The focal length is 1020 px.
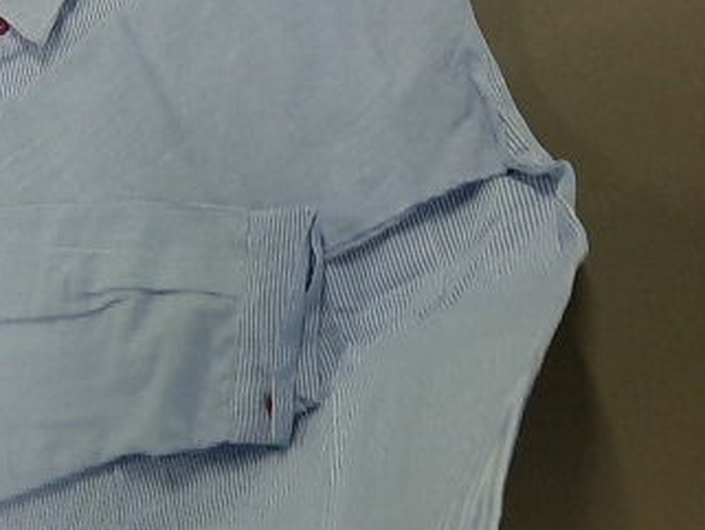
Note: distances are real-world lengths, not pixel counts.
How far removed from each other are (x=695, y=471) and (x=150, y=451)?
25.4 cm

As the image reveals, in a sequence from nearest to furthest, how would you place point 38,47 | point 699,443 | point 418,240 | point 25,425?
point 699,443
point 418,240
point 25,425
point 38,47

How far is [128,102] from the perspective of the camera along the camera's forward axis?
54.9 centimetres

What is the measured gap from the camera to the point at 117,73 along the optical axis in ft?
1.830

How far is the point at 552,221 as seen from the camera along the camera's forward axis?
476 millimetres

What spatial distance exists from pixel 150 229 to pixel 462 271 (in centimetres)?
16.4

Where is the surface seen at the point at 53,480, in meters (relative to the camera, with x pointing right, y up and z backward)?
(-0.150, -0.108, -0.511)

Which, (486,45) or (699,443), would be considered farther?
(486,45)

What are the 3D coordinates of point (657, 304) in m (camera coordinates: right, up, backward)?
(0.138, -0.018, -0.463)

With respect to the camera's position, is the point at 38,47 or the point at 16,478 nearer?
the point at 16,478

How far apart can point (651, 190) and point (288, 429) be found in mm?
204

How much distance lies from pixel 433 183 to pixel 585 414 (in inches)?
5.09

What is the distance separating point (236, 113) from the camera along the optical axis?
20.92 inches

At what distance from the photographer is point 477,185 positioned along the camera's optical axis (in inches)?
19.14

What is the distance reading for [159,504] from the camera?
0.494 metres

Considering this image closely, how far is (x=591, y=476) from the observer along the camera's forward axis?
0.457 metres

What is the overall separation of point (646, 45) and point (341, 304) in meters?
0.192

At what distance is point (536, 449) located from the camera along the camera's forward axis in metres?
0.465

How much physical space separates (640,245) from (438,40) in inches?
5.54

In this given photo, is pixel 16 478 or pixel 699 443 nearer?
pixel 699 443

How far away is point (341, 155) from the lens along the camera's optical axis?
20.00 inches

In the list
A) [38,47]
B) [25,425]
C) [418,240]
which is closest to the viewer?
[418,240]

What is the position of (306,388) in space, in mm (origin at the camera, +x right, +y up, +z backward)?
(-22, -59, -487)
